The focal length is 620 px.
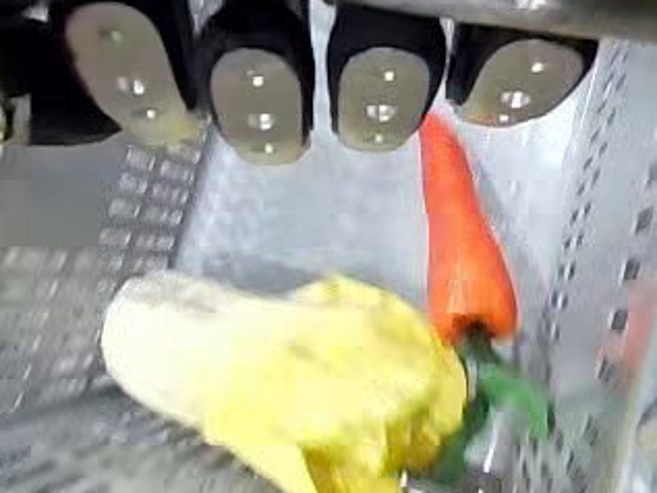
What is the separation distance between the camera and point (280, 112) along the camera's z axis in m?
0.09

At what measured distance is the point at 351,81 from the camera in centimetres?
8.1

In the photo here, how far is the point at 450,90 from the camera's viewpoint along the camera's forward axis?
0.09 meters

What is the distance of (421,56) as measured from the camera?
0.07m

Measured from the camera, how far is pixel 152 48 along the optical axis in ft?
0.24

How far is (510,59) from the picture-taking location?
0.252 feet

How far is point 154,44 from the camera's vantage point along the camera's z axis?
0.07 metres

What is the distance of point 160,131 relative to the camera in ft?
0.31

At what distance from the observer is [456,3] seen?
0.06 metres
